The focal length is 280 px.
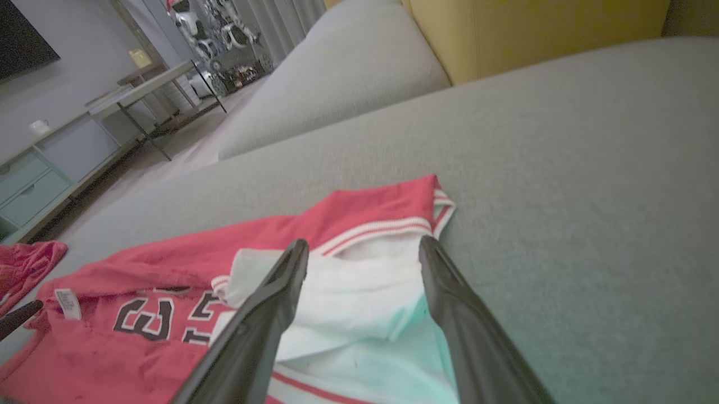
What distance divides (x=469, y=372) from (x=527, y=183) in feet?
0.559

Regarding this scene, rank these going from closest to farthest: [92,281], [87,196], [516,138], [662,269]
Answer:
[662,269], [516,138], [92,281], [87,196]

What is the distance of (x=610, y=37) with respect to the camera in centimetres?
38.9

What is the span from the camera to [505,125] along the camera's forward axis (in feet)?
0.816

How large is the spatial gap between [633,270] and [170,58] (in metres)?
4.259

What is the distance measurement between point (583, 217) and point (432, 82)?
0.463 m

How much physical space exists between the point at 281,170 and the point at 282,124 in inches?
12.22

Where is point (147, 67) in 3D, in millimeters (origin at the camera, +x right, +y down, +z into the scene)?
(-1960, -1464, 2476)

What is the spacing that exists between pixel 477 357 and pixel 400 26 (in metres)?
0.998

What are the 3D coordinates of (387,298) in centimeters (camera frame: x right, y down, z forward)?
(1.4, 3.8, 14.2)

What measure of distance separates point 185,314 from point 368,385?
0.528 ft

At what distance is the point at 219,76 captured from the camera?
2.873 meters

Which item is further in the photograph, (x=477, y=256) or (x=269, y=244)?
(x=269, y=244)

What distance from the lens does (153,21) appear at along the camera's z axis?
2.995 meters

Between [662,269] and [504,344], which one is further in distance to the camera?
[662,269]

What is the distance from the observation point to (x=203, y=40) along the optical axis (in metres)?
2.993

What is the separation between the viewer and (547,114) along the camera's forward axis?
24.3 centimetres

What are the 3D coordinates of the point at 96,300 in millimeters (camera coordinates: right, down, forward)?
(-261, 75, 265)

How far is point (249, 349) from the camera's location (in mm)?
66

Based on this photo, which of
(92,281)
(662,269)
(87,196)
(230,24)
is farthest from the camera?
(230,24)

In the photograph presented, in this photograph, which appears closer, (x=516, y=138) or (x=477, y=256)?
(x=477, y=256)

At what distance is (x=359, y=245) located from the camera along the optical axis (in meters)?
0.178

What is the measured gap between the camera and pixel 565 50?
1.331ft
